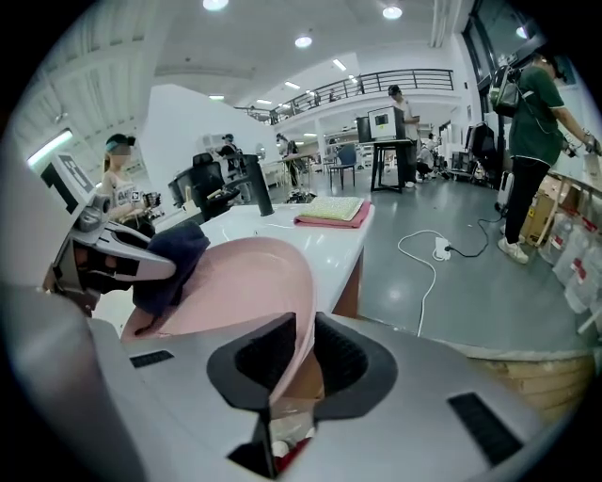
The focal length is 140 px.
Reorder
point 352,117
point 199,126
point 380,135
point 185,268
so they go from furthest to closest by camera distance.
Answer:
1. point 352,117
2. point 199,126
3. point 380,135
4. point 185,268

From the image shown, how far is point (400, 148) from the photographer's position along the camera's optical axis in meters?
1.583

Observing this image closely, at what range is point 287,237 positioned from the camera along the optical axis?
11.22 inches

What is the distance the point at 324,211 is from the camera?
29.2 cm

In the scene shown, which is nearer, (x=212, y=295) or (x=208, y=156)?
(x=212, y=295)

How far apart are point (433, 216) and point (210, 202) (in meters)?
2.646

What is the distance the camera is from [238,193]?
1.915 meters

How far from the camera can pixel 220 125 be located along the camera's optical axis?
245.9 cm

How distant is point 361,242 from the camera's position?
0.225m

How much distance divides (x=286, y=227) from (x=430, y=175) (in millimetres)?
3823

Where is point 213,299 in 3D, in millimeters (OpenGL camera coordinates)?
(-118, -73, -158)

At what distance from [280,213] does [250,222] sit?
0.097m

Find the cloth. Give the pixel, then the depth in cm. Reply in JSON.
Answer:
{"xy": [187, 249], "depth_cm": 16.2}

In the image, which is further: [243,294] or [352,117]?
[352,117]

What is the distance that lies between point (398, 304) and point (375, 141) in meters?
2.076

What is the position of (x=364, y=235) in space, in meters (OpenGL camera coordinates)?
(0.103, 0.013, -0.238)

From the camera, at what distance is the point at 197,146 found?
7.083 feet

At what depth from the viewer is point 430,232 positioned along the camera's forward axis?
3.107ft
